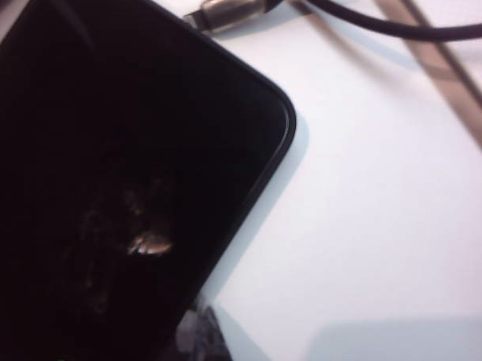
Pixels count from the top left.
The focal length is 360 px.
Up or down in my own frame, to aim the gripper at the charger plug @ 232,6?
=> Up
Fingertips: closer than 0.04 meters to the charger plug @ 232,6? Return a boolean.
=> False
